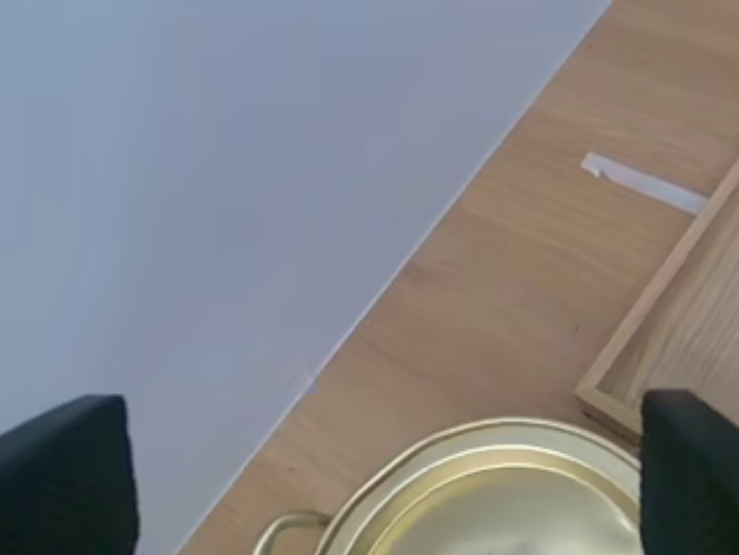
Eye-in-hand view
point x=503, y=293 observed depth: 496 mm
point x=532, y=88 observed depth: 549 mm
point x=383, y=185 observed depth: 494 mm
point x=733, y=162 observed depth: 469 mm
